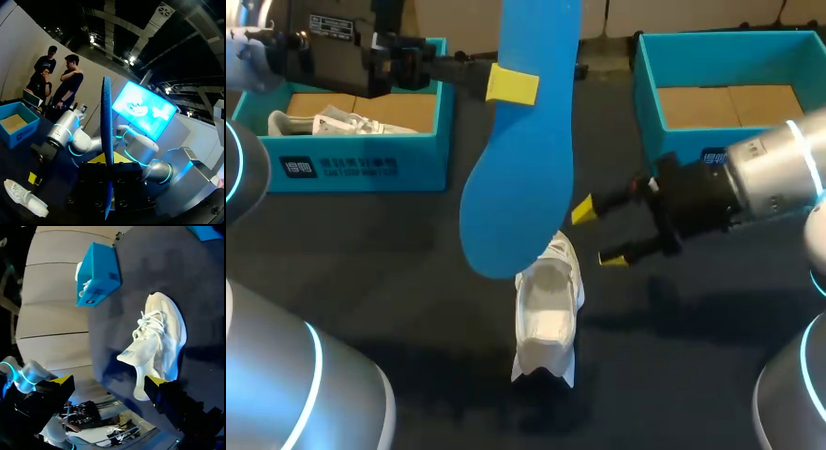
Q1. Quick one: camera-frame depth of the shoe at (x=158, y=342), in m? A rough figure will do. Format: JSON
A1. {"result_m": 0.2}

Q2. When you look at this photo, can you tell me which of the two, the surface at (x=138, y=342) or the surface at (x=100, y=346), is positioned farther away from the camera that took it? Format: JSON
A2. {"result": "surface at (x=100, y=346)"}

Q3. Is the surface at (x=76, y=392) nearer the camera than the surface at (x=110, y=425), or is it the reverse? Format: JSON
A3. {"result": "surface at (x=76, y=392)"}

